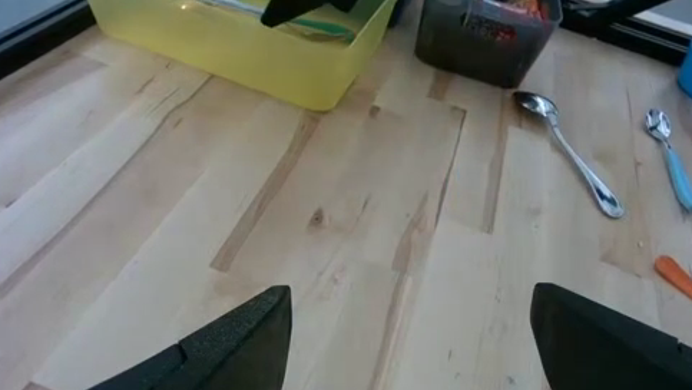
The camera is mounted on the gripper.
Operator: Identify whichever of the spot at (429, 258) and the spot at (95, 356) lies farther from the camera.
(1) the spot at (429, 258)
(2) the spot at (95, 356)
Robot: (1) the spot at (429, 258)
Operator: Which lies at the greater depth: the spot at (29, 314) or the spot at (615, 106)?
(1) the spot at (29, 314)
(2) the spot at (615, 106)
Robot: (2) the spot at (615, 106)
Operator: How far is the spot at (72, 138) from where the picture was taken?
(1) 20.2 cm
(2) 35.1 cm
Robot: (2) 35.1 cm
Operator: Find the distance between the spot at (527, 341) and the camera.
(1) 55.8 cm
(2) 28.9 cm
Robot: (2) 28.9 cm
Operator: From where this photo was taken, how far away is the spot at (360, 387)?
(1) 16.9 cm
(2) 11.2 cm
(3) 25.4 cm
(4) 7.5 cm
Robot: (3) 25.4 cm
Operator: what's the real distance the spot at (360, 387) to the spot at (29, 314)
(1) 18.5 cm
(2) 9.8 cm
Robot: (1) 18.5 cm
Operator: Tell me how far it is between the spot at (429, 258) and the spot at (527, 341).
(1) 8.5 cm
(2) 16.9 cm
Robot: (1) 8.5 cm
